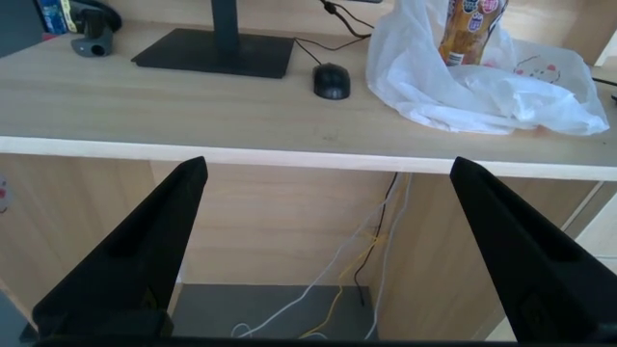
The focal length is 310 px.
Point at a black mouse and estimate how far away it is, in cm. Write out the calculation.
Position in the image: (331, 75)
Edge pixels: (313, 81), (349, 81)
Size in pixels = 349 - 313 = 36 px
Physical size: about 4.7 cm
Depth = focal length * physical size / size in pixels = 310 * 4.7 / 36 = 40.5 cm
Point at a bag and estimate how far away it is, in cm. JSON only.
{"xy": [527, 91], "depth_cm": 30.2}
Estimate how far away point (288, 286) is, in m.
1.157
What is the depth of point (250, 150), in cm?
31.2
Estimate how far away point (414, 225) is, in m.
0.822
